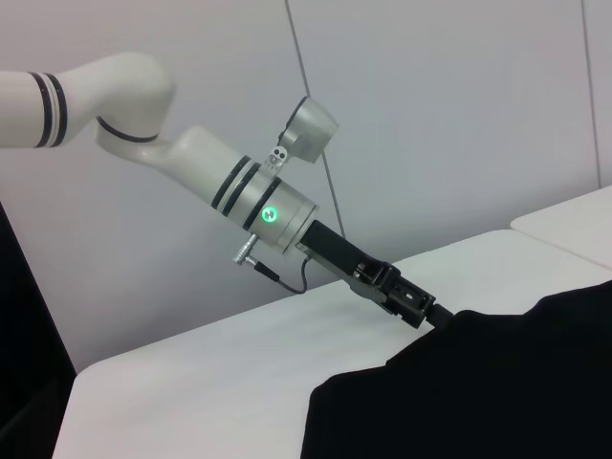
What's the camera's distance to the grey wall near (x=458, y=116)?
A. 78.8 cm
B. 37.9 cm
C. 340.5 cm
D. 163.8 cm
A
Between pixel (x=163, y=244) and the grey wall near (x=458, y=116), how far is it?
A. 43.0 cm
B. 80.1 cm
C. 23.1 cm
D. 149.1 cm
A
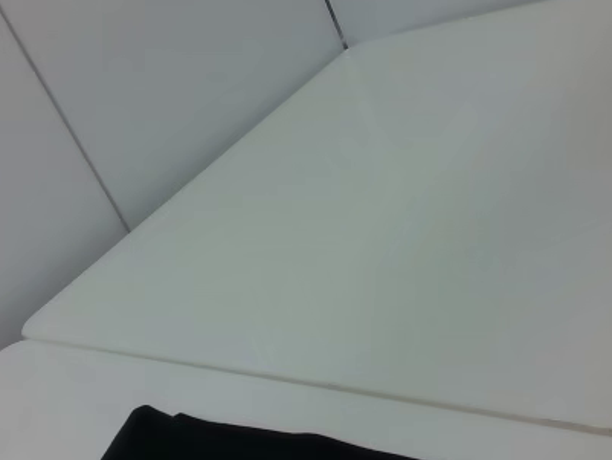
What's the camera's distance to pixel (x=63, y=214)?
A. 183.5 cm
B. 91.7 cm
B
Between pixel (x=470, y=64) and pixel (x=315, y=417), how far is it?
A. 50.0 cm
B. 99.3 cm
A
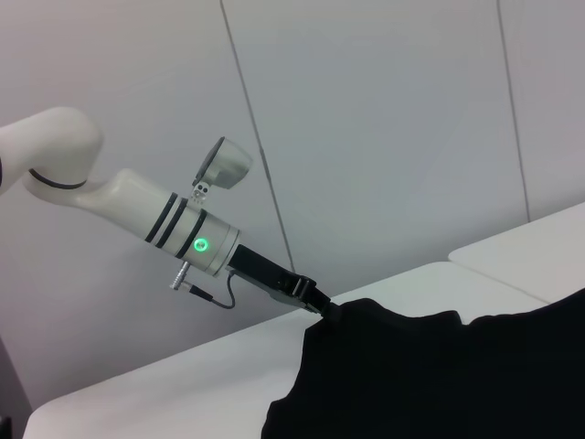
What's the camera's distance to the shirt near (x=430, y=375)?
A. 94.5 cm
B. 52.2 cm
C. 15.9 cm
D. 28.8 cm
B
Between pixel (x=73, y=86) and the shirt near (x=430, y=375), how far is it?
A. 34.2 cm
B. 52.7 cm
B
